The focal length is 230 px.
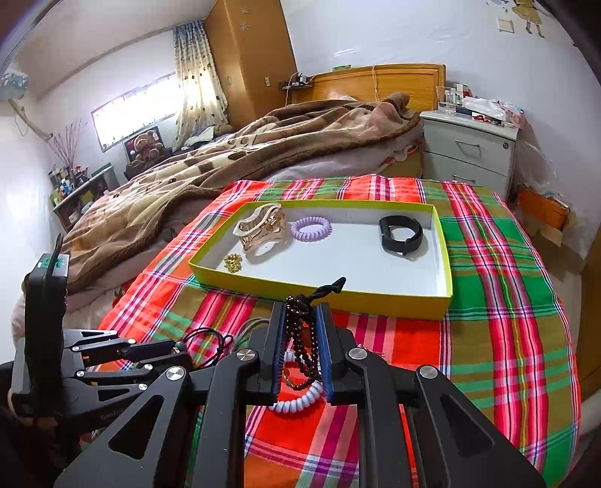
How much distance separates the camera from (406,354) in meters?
0.158

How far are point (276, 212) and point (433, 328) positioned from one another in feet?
0.764

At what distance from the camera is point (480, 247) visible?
0.221 metres

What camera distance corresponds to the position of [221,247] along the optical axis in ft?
1.009

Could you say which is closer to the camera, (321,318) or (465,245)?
(321,318)

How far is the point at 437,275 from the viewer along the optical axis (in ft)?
0.668

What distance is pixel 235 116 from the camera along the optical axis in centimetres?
209.3

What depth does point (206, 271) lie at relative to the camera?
24.2cm

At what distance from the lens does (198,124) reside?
2136 mm

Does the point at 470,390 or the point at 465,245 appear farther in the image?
the point at 465,245

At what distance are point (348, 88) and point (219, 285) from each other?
165.2 cm

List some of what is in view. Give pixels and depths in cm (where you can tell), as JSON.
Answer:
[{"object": "wooden headboard", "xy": [379, 81], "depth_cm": 107.9}, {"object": "dark bead bracelet", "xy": [301, 338]}, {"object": "brown blanket", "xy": [240, 150], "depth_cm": 89.1}, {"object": "teddy bear", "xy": [145, 148], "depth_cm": 175.7}, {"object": "white nightstand", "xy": [470, 150], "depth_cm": 61.0}, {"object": "dotted curtain", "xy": [197, 90], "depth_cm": 190.0}]

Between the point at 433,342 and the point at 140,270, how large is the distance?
0.621 m

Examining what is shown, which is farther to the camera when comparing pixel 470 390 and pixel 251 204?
pixel 251 204

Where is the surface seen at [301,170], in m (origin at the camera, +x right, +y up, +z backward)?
(0.007, 0.228, -0.623)

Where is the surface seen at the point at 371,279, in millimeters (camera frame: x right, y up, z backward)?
(73, -27, -226)

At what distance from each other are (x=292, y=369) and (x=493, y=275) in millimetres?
227

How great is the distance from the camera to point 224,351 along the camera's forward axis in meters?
0.192
